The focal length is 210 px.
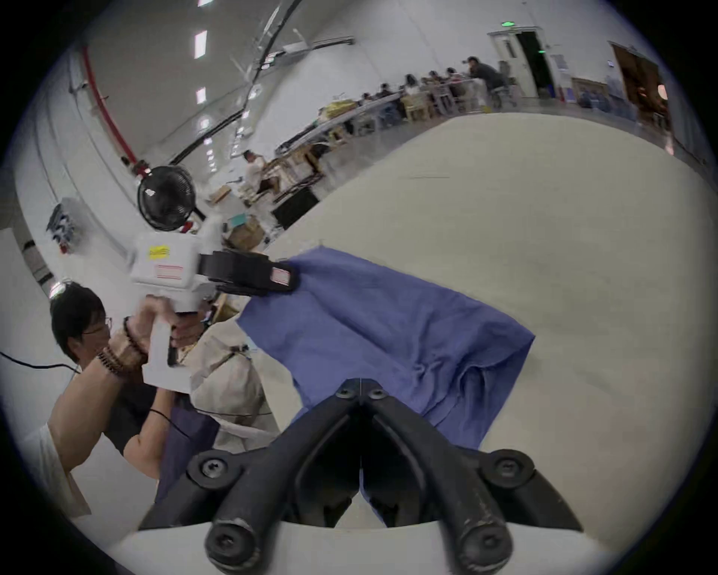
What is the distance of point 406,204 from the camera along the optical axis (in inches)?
17.27

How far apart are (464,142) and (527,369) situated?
756 mm

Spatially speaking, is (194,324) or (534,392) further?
(194,324)

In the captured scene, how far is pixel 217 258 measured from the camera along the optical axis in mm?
206

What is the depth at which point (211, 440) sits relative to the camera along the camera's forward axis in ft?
1.02

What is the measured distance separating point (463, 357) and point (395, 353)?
78 millimetres

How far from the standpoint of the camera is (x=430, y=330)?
0.23 m

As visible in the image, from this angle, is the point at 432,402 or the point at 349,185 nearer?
the point at 432,402

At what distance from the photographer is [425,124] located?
11.322 ft

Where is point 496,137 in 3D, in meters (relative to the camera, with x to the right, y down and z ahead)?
(0.463, -0.506, 0.500)

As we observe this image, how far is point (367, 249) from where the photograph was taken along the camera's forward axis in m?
0.39

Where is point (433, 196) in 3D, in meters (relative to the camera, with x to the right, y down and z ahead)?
(0.160, -0.195, 0.411)

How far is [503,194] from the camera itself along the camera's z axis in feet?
1.03

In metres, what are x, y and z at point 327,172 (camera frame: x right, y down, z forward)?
(-0.609, -2.244, 3.720)

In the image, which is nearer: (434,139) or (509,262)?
(509,262)

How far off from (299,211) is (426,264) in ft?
5.09

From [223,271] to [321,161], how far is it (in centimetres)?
413.5

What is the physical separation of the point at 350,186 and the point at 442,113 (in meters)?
5.19

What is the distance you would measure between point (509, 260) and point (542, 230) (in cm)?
8.5

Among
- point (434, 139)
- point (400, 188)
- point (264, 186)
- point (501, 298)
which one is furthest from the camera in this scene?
point (264, 186)

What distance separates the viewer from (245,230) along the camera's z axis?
252.3 centimetres

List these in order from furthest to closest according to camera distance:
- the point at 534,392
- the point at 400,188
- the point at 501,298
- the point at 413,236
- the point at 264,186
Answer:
the point at 264,186, the point at 400,188, the point at 413,236, the point at 501,298, the point at 534,392

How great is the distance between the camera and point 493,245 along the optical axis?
258 millimetres
